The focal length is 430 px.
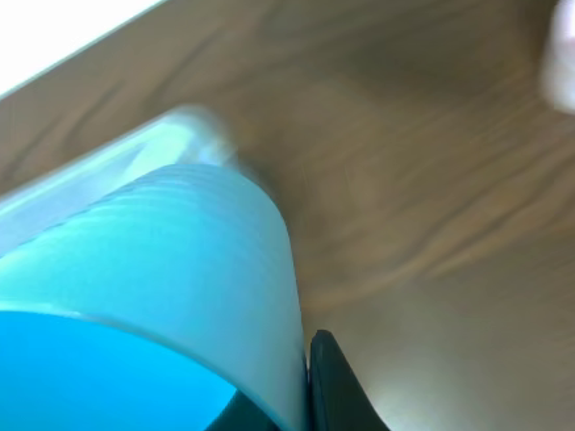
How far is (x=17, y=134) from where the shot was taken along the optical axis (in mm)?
479

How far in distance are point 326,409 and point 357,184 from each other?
0.994ft

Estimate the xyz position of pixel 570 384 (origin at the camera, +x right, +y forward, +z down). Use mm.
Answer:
(197, 292, 118)

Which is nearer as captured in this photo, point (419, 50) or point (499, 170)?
point (499, 170)

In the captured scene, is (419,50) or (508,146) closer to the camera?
(508,146)

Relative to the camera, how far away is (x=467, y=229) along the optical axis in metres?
0.324

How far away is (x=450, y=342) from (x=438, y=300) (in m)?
0.032

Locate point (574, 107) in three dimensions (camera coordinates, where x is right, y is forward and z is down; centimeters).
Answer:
(21.2, 30.7, -8.0)

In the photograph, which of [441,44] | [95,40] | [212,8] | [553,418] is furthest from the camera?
[95,40]

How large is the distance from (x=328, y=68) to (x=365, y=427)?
35.5cm

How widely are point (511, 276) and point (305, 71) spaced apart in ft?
0.785

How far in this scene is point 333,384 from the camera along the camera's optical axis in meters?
0.068

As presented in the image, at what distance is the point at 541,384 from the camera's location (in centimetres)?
29.7

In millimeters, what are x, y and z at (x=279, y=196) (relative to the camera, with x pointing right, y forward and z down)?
(-7, 375, -17)

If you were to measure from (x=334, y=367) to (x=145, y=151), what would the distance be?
0.228 meters

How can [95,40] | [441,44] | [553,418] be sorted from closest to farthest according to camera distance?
[553,418], [441,44], [95,40]

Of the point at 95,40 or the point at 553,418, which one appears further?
the point at 95,40

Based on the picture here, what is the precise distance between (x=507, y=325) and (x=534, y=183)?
0.107 metres

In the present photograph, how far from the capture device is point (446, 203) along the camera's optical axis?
33.1 cm

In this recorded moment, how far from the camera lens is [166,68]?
427mm

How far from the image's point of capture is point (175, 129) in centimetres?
26.4

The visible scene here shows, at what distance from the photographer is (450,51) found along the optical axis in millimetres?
342

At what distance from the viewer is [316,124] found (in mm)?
371
